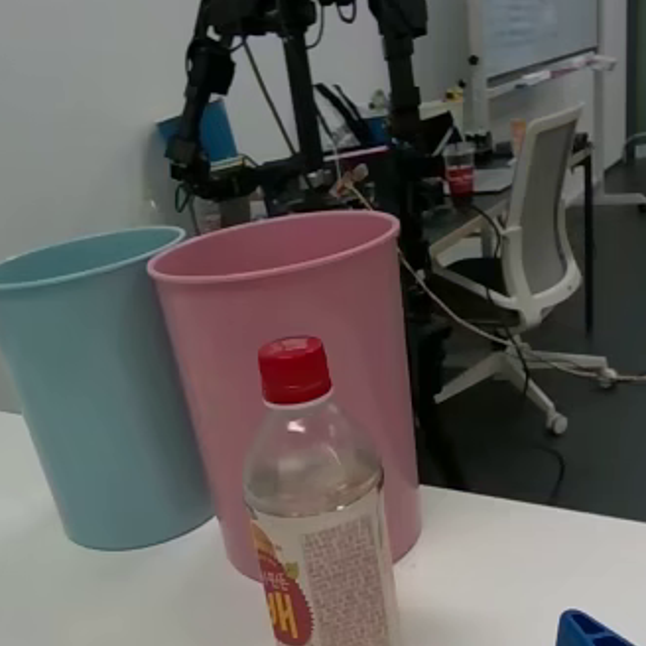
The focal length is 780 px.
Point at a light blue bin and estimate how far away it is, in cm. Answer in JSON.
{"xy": [91, 388], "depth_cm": 55.0}
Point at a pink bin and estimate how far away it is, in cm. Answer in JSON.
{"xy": [225, 379], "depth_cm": 46.4}
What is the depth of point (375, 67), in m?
3.007
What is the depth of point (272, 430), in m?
0.353
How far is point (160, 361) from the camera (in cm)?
56.2
